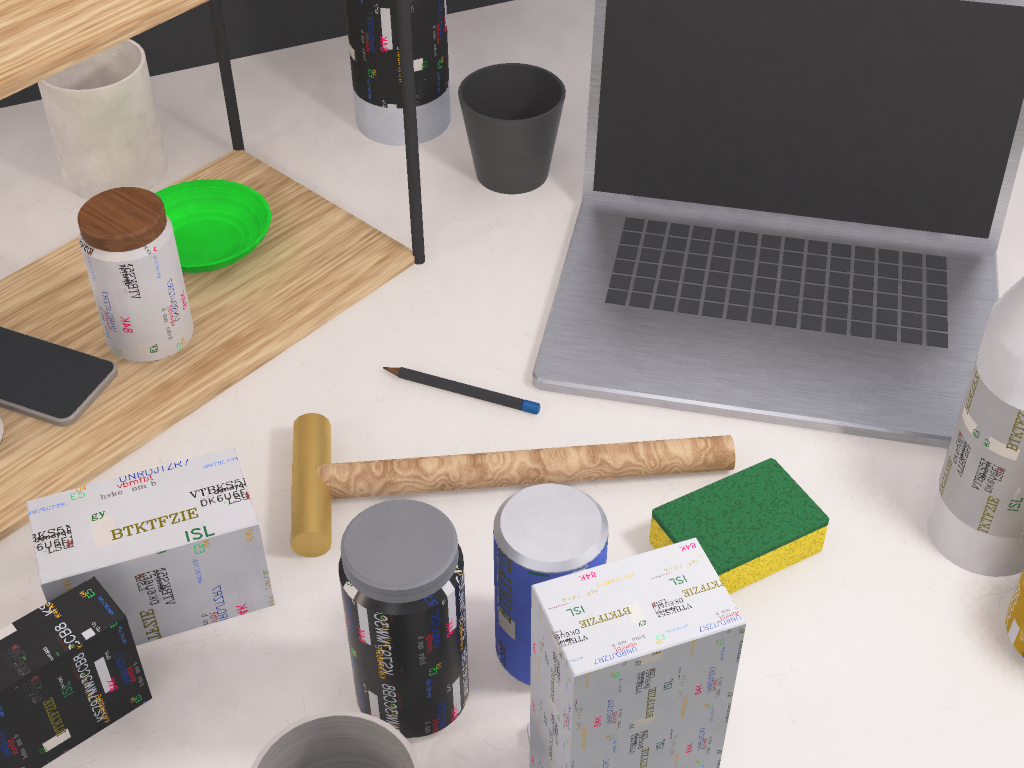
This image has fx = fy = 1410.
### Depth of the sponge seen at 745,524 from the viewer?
36.2 inches.

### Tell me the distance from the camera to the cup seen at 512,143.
46.6 inches.

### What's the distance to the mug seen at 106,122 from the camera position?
46.3 inches.

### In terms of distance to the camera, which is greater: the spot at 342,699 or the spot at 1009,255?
The spot at 1009,255.

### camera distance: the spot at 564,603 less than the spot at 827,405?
Yes.

